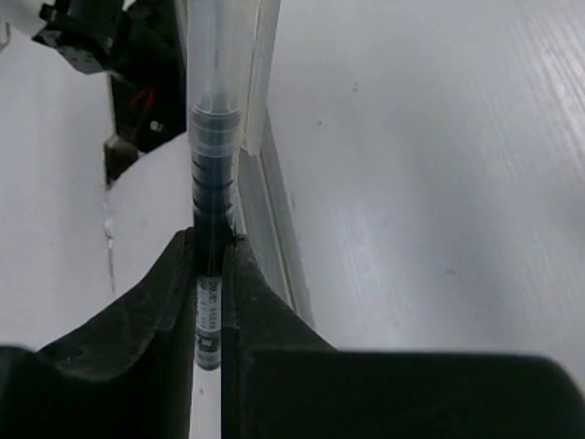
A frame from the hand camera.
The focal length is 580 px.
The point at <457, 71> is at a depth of 0.419 m.
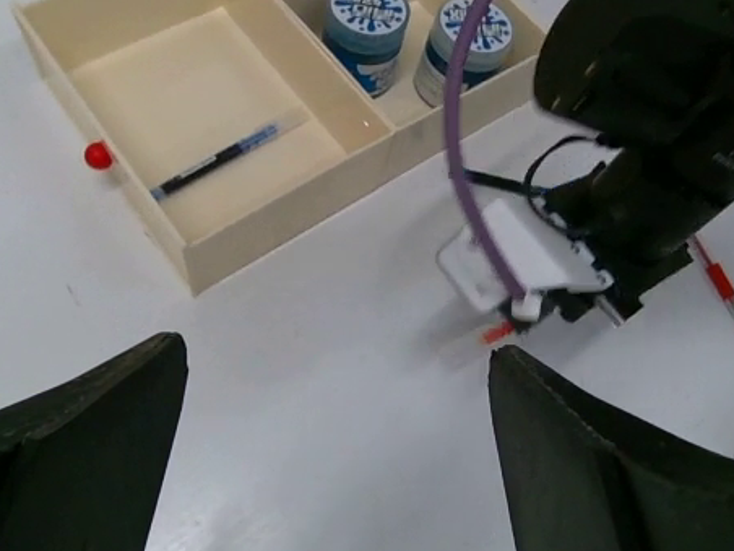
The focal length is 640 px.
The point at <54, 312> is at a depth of 0.417 m.
